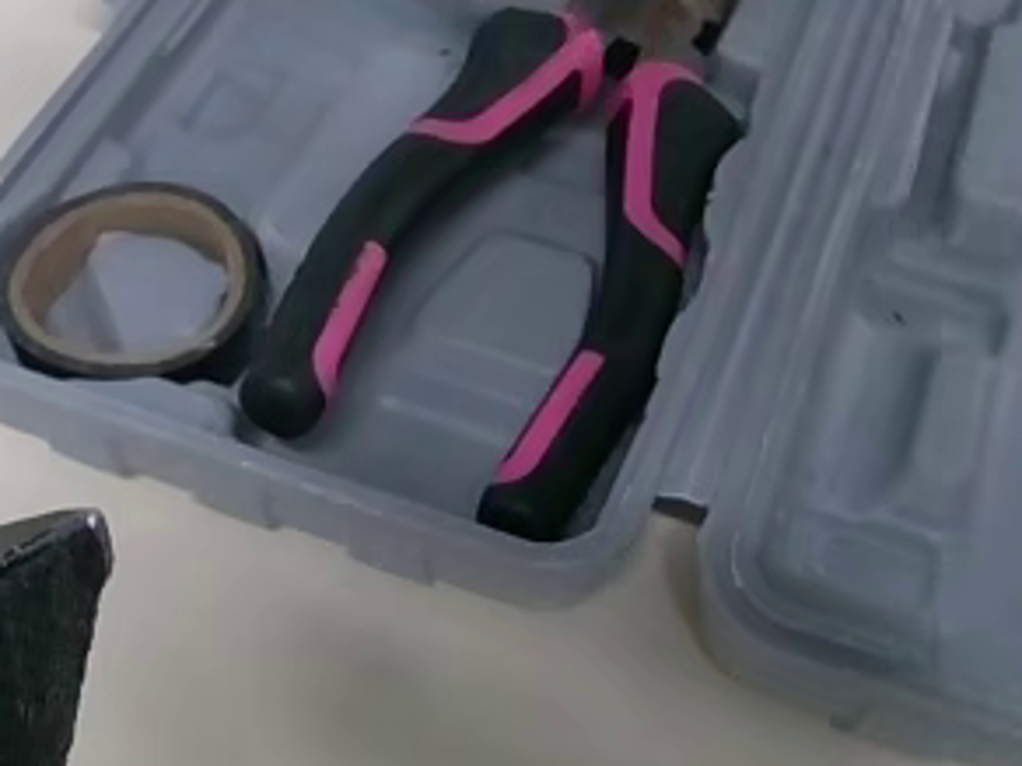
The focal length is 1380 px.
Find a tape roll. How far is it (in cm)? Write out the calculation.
Location: (152, 211)
Edges: (5, 281), (264, 281)
Size in the image = 264 - 5 = 259 px
Real size ~ 4.2 cm
Depth = focal length * real size / size in the image = 1380 * 4.2 / 259 = 22.4 cm
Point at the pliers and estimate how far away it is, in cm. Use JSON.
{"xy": [533, 71], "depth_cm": 24.1}
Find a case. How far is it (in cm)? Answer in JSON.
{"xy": [932, 344], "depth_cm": 22.3}
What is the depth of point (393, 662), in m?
0.197
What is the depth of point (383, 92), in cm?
25.5
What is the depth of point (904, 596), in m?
0.198
